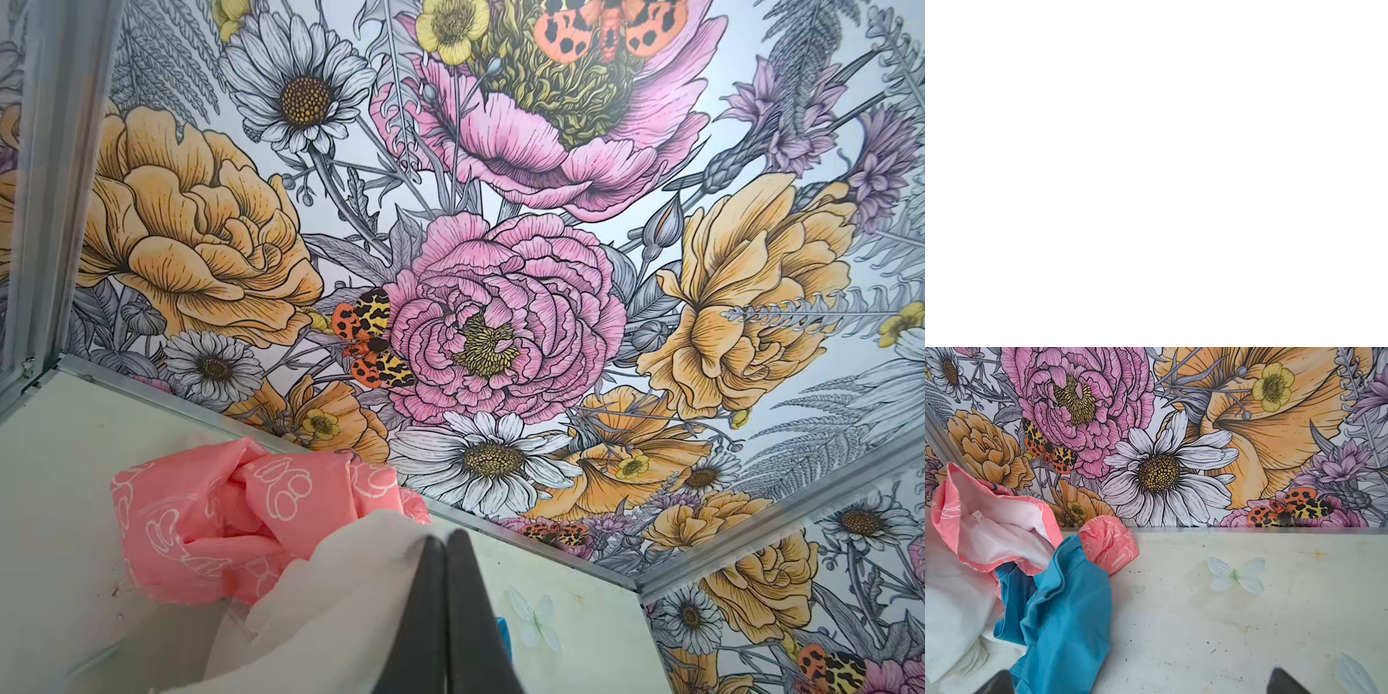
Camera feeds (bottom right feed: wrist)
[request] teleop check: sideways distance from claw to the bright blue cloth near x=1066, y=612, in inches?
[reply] left 4 inches
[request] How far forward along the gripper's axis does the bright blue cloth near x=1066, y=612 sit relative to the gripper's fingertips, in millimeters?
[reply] about 202 millimeters
